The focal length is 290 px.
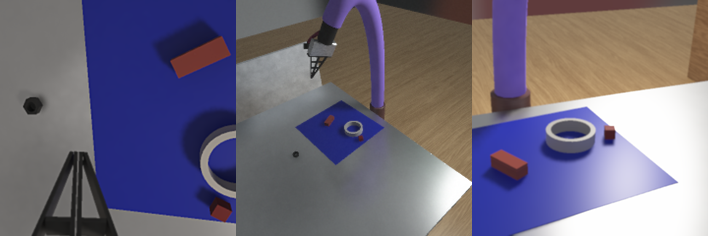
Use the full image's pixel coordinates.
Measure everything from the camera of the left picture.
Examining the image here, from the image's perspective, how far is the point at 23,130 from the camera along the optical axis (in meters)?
0.477

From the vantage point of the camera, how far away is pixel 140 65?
40.4cm

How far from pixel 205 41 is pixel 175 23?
44 millimetres

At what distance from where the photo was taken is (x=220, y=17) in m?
0.367

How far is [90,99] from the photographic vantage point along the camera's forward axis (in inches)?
17.05

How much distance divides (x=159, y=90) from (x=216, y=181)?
14.3cm

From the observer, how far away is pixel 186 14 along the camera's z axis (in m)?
0.373

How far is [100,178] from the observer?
0.469m

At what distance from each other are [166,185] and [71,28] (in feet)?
0.896

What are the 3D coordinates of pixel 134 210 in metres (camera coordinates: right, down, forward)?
(0.025, 0.148, 0.472)

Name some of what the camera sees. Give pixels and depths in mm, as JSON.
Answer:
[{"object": "block", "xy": [200, 56], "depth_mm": 363}, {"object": "nut", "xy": [28, 105], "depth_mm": 454}]

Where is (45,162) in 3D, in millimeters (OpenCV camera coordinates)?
(-124, 76, 485)

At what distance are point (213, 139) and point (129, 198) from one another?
0.165m

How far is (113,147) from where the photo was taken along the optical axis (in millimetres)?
448

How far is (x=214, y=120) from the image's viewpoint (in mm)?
405
